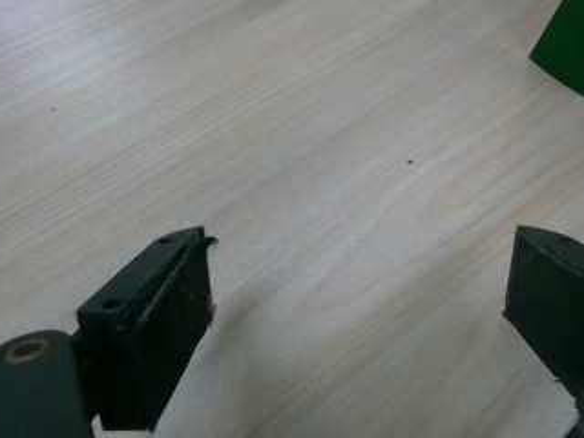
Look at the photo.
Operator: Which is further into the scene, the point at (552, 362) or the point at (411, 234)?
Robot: the point at (411, 234)
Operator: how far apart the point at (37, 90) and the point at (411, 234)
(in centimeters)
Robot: 15.1 cm
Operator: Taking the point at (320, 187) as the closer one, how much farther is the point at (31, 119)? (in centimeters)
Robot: 2.1 cm
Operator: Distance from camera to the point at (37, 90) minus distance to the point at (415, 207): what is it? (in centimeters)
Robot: 3.3 cm
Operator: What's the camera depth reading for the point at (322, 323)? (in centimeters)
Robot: 11.5 cm
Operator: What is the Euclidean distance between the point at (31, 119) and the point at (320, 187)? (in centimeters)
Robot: 11.1 cm
